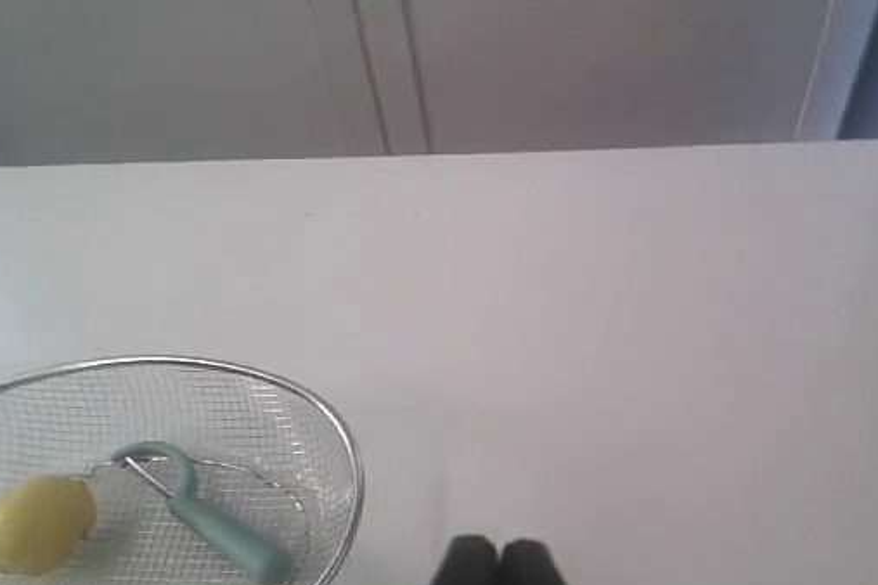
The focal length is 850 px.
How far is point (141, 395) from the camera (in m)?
0.585
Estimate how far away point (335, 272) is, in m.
0.702
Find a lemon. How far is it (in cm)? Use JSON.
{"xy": [35, 528], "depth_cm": 50.6}
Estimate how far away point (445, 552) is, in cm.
54.6
